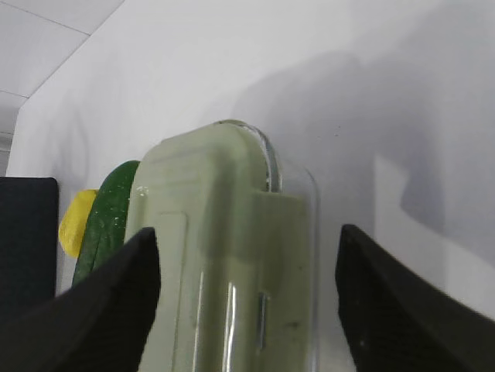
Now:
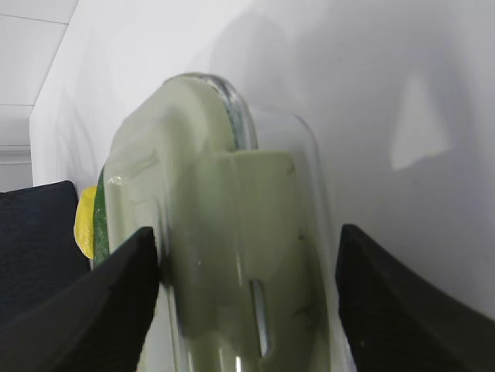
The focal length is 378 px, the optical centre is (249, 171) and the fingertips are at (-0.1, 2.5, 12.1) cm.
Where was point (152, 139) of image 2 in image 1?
[195, 166]
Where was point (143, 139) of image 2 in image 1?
[184, 163]
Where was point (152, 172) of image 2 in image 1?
[188, 192]
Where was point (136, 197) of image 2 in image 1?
[163, 209]
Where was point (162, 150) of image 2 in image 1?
[204, 177]
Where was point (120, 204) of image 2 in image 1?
[143, 212]
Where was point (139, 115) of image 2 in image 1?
[182, 142]
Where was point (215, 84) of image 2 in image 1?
[260, 136]
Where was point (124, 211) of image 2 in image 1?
[146, 219]
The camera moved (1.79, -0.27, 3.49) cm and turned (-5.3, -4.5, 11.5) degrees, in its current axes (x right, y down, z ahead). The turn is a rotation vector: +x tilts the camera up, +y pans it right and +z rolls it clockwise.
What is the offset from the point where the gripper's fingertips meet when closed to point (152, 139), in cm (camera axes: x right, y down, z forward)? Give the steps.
Same point in image 1: (195, 166)
Lens distortion: small
Without the rotation = (195, 166) rotated by (5.3, 4.5, -11.5) degrees = (221, 139)
Shift in x = 221 - 152 = 69 px
Pixels from centre = 221 - 249 = -28 px
Depth = (focal length * move right - pixels from centre * move ahead) / shift = (378 * 1.79 - (-28) * 3.49) / 69 = (676.62 - (-97.72)) / 69 = 774.34 / 69 = 11.2 cm
Right of the camera = (x - centre x) * depth / focal length = (152 - 249) * 11.2 / 378 = -2.9 cm
Down from the camera = (y - centre y) * depth / focal length = (139 - 171) * 11.2 / 378 = -0.9 cm
From the fingertips = (right, down, depth) - fingertips = (-2.9, -0.9, 11.2) - (-0.1, 2.5, 12.1) = (-2.8, -3.4, -0.9) cm
Between the fingers? no
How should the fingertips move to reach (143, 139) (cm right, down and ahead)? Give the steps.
Same point in image 1: (184, 163)
Lens distortion: small
Without the rotation = (184, 163) rotated by (5.3, 4.5, -11.5) degrees = (210, 138)
Shift in x = 210 - 143 = 67 px
Pixels from centre = 210 - 249 = -39 px
Depth = (focal length * move right - pixels from centre * move ahead) / shift = (378 * 1.79 - (-39) * 3.49) / 67 = (676.62 - (-136.11)) / 67 = 812.73 / 67 = 12.1 cm
Right of the camera = (x - centre x) * depth / focal length = (143 - 249) * 12.1 / 378 = -3.4 cm
Down from the camera = (y - centre y) * depth / focal length = (139 - 171) * 12.1 / 378 = -1.0 cm
From the fingertips = (right, down, depth) - fingertips = (-3.4, -1.0, 12.1) - (-0.1, 2.5, 12.1) = (-3.3, -3.5, 0.0) cm
Between the fingers? no
